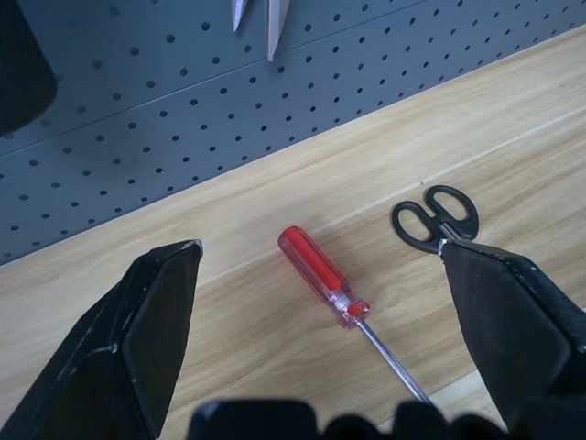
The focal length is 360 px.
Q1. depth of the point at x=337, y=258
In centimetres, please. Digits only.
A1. 27.0

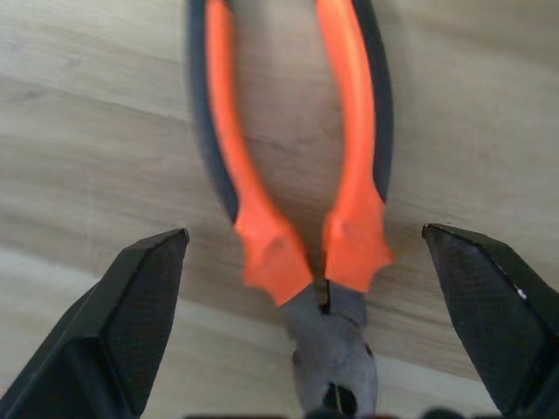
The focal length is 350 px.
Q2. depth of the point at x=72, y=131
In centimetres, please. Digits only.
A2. 11.1

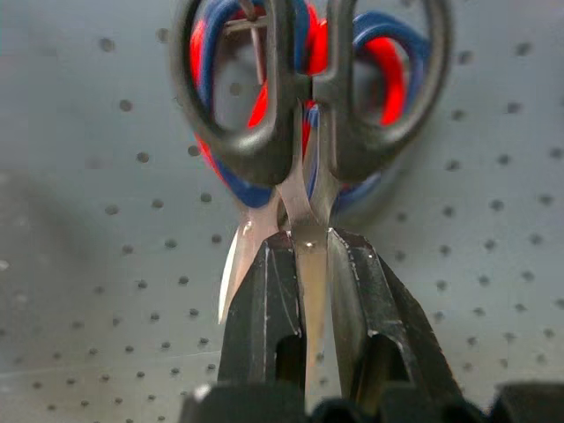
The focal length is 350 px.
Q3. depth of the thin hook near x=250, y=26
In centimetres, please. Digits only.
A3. 12.8

